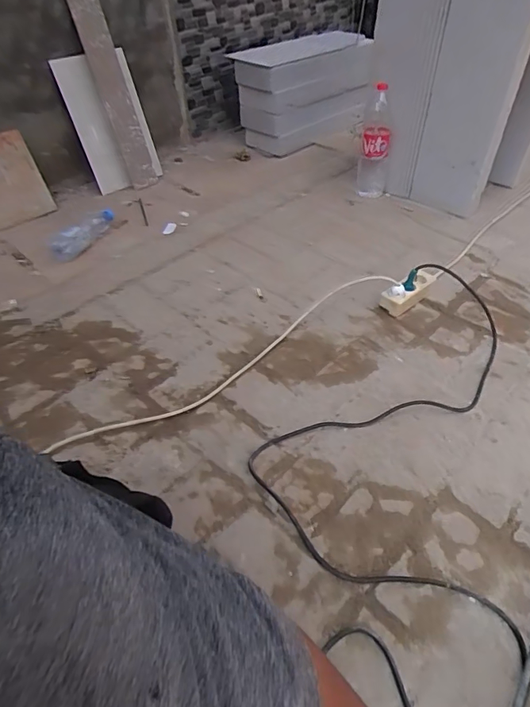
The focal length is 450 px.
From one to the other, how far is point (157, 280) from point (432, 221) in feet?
2.729

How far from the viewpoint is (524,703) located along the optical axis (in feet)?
1.600

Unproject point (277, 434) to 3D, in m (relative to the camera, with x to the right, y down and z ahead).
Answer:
(0.023, 0.148, 0.823)

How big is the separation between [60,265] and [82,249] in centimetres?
8.1

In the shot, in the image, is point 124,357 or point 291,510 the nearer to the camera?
point 291,510

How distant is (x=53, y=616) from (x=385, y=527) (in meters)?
0.637

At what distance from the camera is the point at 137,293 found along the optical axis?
1.192m

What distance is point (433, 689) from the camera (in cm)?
54.7

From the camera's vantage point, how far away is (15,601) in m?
0.128

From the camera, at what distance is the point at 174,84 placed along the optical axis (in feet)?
6.285

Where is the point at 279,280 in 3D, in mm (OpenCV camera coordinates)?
(39, -193, 1177)

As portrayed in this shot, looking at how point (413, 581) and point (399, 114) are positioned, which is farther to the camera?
point (399, 114)

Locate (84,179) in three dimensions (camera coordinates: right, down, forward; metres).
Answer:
(-0.717, -0.692, 1.779)

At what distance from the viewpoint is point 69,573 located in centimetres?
14.3

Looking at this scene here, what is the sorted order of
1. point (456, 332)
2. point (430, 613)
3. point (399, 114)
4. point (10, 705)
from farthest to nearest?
point (399, 114) > point (456, 332) > point (430, 613) > point (10, 705)

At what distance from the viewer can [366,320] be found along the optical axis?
104.0cm

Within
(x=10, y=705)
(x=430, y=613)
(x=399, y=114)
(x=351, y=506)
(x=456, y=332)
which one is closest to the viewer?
(x=10, y=705)

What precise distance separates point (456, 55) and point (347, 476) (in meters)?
1.200

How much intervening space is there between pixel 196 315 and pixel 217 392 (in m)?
0.262

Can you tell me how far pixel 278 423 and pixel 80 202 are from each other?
135.8 centimetres

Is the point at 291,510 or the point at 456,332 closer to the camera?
the point at 291,510

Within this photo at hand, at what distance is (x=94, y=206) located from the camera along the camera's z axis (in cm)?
171.9

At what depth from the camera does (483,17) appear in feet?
3.763
